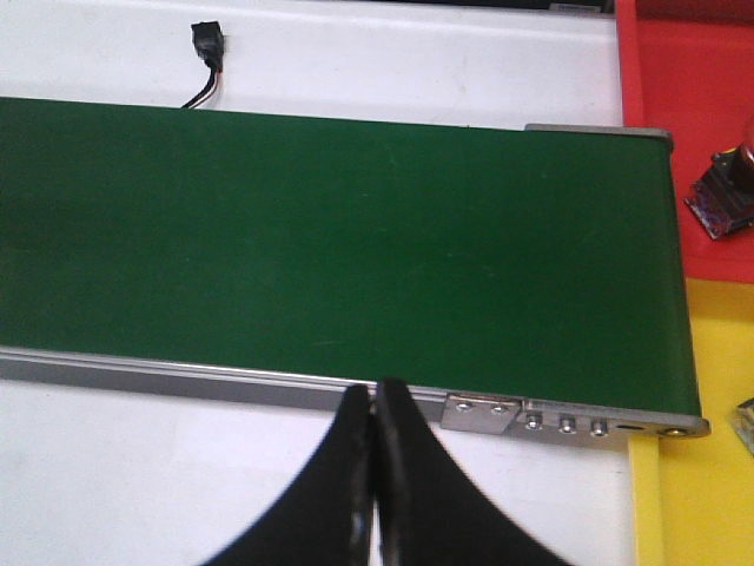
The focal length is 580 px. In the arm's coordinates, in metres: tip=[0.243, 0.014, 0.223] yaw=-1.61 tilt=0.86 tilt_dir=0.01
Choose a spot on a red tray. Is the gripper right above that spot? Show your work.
Red tray: pixel (687, 50)
Where the gripper would land: (408, 509)
Gap right in the image: about 0.216 m
Gap up in the image: about 0.314 m
Image right, in the arm's axes = (cos(yaw), sin(yaw)) = (cos(-1.61), sin(-1.61)) = (-0.039, -0.999)
Image up, in the arm's axes = (-sin(yaw), cos(yaw)) = (0.999, -0.039)
Move = gap right * image right + gap up * image up = 0.216 * (-0.039, -0.999) + 0.314 * (0.999, -0.039) = (0.305, -0.228) m
Target = tip + move = (0.243, 0.014) + (0.305, -0.228) = (0.548, -0.214) m
Length of the move = sqrt(0.305^2 + (-0.228)^2) = 0.381 m
Lined up (within 0.02 m)? 0.381 >= 0.02, so no
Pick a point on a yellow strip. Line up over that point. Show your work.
Yellow strip: pixel (642, 447)
Where the gripper would land: (408, 509)
Gap right in the image: about 0.114 m
Gap up in the image: about 0.030 m
Image right, in the arm's axes = (cos(yaw), sin(yaw)) = (cos(-1.61), sin(-1.61)) = (-0.039, -0.999)
Image up, in the arm's axes = (-sin(yaw), cos(yaw)) = (0.999, -0.039)
Move = gap right * image right + gap up * image up = 0.114 * (-0.039, -0.999) + 0.030 * (0.999, -0.039) = (0.026, -0.115) m
Target = tip + move = (0.243, 0.014) + (0.026, -0.115) = (0.269, -0.101) m
Length of the move = sqrt(0.026^2 + (-0.115)^2) = 0.118 m
Lined up before moving (within 0.02 m)? 0.118 >= 0.02, so no
